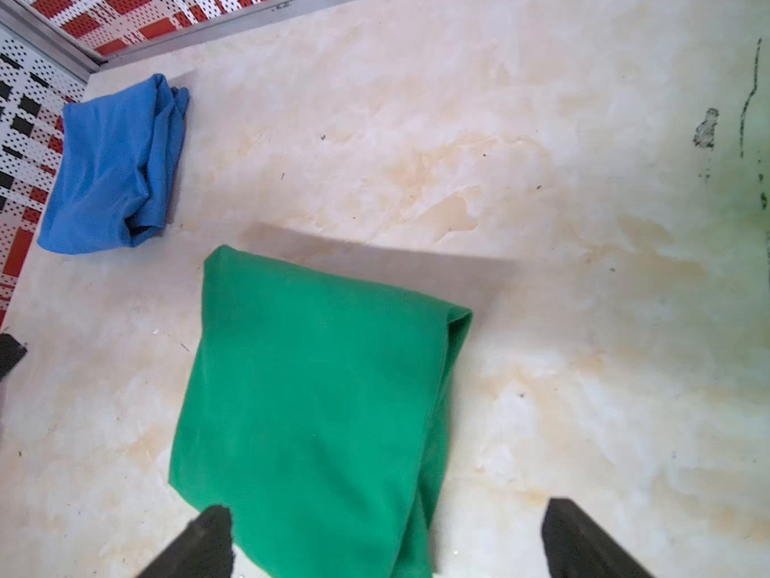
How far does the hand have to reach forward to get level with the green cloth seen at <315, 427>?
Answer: 11.0 centimeters
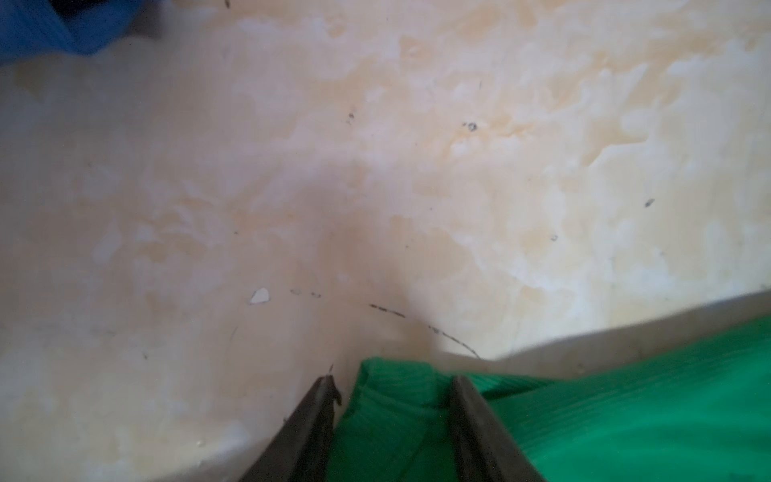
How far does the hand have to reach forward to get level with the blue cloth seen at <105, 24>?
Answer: 4.0 centimeters
